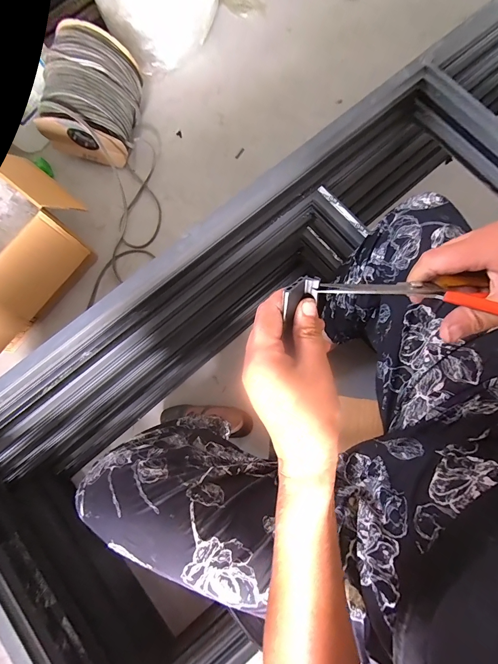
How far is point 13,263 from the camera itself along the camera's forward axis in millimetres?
756

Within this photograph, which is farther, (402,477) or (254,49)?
(254,49)

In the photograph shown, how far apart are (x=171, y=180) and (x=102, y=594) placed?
117.4cm

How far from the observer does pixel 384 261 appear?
1.641 ft

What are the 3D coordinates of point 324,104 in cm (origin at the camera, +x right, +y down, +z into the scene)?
(25.7, -77.5, 105.7)

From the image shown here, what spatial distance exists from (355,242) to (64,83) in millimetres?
914

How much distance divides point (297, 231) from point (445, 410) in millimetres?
512

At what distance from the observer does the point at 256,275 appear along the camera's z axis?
0.788 meters

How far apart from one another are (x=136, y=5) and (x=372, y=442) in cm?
136.7

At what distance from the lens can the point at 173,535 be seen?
0.354 m

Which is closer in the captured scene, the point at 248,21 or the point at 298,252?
the point at 298,252

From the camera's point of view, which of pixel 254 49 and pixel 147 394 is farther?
pixel 254 49

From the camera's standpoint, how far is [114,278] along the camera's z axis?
3.203 ft

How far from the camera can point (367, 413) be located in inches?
21.69

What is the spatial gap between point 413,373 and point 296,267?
45.0cm

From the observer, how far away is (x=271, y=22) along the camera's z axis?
3.990 feet

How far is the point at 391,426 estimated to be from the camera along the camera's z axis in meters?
0.474

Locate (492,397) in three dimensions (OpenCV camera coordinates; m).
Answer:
(0.298, 0.080, 0.379)

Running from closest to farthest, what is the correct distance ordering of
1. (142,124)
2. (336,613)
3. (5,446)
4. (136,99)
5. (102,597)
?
(336,613) < (5,446) < (102,597) < (136,99) < (142,124)

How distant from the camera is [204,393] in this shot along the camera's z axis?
0.967 meters

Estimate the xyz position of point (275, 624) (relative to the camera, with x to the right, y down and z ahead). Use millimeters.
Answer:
(19, 208, 221)

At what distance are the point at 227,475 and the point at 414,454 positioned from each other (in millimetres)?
250

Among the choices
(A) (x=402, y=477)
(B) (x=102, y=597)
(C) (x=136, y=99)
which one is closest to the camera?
(A) (x=402, y=477)
